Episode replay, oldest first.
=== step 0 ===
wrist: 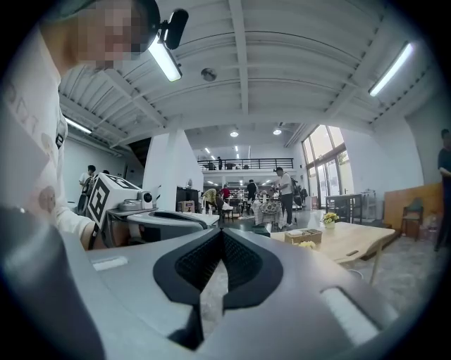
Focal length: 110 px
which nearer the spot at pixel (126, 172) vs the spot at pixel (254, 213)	The spot at pixel (254, 213)
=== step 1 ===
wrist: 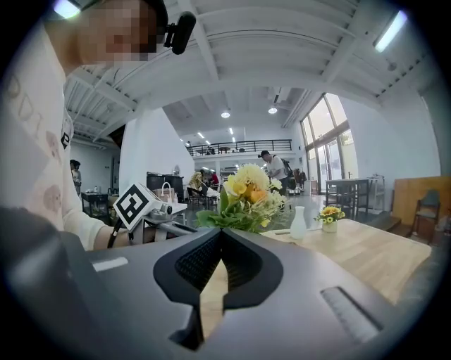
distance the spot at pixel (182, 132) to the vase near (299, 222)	8.39 m
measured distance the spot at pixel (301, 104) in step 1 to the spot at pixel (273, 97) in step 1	1.48 m
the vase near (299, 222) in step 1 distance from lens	0.54 m
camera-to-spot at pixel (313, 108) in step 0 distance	1.62 m
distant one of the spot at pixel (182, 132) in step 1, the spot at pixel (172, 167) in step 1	The spot at pixel (182, 132) in step 1
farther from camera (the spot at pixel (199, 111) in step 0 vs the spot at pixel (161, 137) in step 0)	The spot at pixel (161, 137) in step 0
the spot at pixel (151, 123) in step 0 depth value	2.24 m
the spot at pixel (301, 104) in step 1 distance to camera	4.10 m
